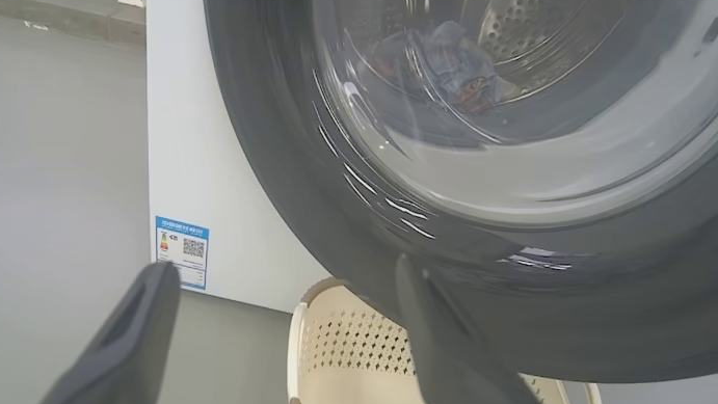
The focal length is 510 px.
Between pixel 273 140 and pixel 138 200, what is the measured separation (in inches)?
17.49

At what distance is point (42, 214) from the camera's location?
749 millimetres

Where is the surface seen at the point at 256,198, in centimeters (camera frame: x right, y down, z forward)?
(-11.9, -0.4, 58.2)

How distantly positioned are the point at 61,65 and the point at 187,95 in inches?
32.19

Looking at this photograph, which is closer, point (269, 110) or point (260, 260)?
point (269, 110)

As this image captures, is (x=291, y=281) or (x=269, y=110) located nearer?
(x=269, y=110)

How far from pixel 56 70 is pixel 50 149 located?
33.7 cm

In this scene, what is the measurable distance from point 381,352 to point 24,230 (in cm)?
55.7

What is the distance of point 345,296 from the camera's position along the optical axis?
583 mm

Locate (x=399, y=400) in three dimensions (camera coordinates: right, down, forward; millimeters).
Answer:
(52, 253, 645)

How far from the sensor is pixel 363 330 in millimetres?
624

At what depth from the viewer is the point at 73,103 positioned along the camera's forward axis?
1.031 m

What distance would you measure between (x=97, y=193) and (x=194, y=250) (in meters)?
0.299

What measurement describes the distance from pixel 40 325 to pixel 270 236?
1.036 feet

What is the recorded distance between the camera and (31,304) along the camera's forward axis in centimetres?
61.2

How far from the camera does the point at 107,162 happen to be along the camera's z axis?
898mm

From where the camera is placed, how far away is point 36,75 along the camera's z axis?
3.545 feet

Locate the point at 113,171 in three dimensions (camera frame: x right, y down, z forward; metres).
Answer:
(-0.446, -0.056, 0.883)

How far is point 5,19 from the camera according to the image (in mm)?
1223

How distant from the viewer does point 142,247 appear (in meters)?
0.747
